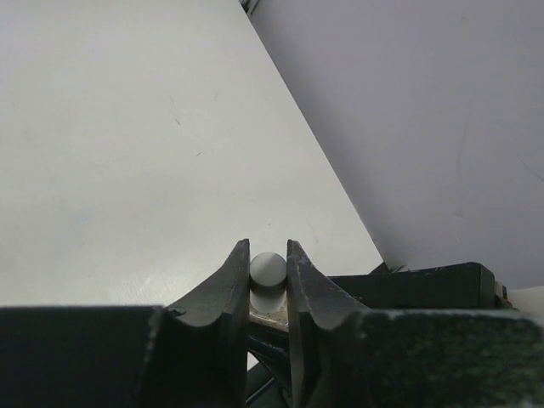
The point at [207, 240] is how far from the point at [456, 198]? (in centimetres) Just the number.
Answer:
45.1
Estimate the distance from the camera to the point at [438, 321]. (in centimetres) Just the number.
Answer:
3.4
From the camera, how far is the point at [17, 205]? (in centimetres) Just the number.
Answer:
41.9
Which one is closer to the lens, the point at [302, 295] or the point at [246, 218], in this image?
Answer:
point at [302, 295]
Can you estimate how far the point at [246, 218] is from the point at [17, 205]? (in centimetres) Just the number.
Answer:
32.3
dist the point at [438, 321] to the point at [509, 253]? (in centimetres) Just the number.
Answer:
67.2
